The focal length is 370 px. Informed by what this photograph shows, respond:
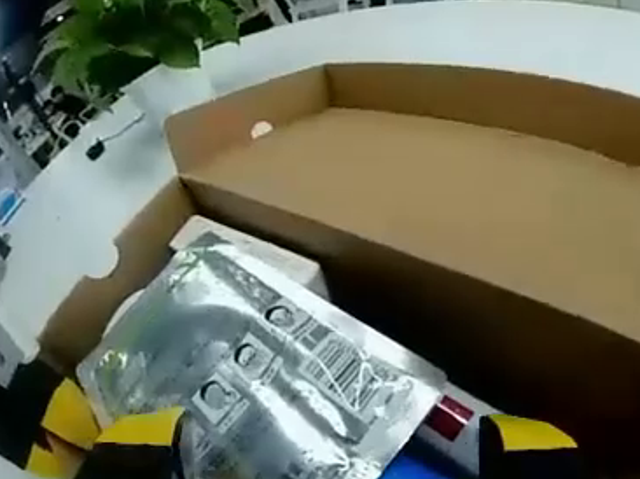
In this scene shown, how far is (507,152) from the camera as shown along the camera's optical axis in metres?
0.176

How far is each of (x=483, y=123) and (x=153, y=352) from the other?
0.769ft

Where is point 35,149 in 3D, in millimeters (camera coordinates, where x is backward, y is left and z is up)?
(-3351, 3385, 1114)

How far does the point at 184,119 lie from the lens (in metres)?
0.225

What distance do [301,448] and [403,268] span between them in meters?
0.070

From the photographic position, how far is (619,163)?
153 millimetres

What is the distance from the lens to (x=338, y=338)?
0.133m

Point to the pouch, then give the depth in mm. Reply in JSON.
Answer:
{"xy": [263, 413], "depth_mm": 122}

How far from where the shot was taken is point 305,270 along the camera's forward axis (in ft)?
0.531

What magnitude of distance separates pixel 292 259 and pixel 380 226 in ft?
0.174

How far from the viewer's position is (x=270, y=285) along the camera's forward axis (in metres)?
0.160

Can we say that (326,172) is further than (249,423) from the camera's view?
Yes

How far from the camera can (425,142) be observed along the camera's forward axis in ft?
0.662

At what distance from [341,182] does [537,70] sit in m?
0.334

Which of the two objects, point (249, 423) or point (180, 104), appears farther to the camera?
point (180, 104)

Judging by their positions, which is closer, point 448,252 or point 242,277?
point 448,252

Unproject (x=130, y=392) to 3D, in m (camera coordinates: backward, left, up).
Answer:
(-0.150, 0.092, -0.073)

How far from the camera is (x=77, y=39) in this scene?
0.427 m
